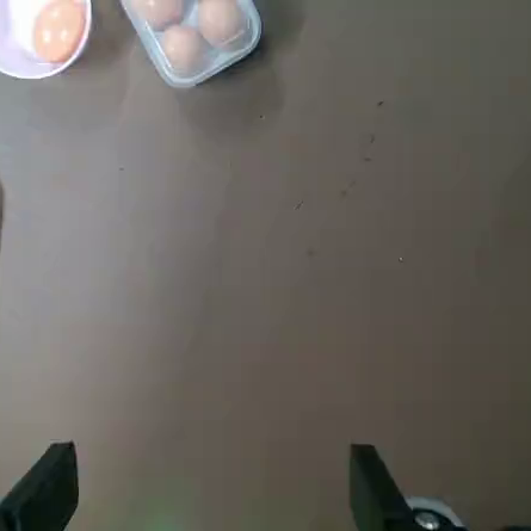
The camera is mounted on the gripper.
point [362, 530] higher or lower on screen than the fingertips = Lower.
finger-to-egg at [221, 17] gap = 365 millimeters.
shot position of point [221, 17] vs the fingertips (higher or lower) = Higher.
